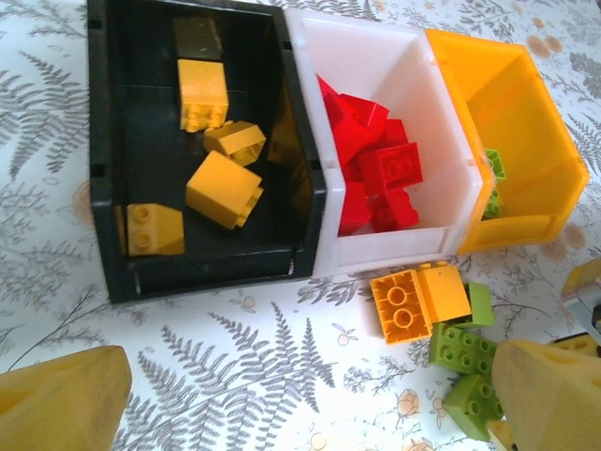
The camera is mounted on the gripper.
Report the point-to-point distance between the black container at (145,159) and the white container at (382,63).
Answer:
206 mm
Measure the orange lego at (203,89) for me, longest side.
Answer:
47 mm
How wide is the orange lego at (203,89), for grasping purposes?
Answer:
32 mm
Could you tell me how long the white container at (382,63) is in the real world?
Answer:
183 mm
